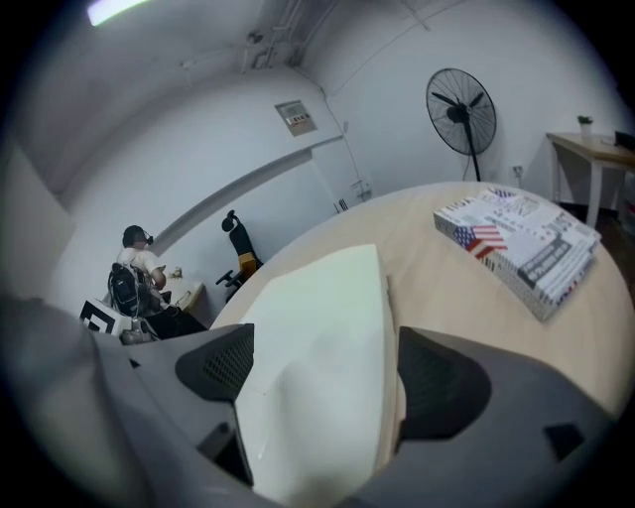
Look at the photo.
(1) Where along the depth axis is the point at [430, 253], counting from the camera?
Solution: about 9.1 in
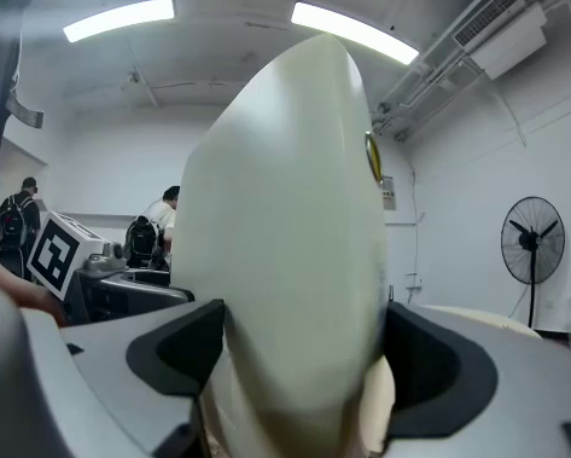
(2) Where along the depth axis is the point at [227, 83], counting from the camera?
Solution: about 67.9 in
